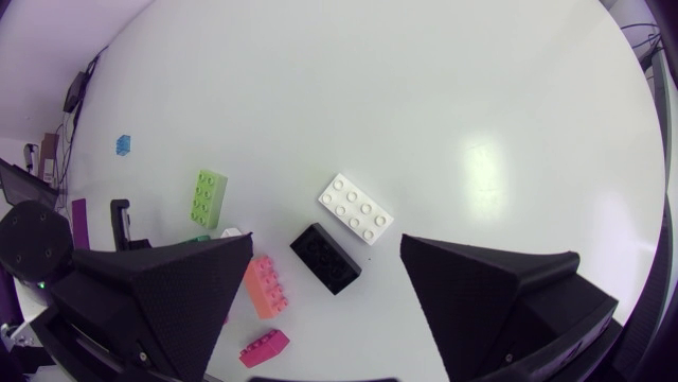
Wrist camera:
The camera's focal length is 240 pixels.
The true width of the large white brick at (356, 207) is 1.2in.
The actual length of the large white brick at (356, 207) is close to 2.5in.
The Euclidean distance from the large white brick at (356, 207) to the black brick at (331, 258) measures 2.0in.
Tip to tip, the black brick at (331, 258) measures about 2.5in.
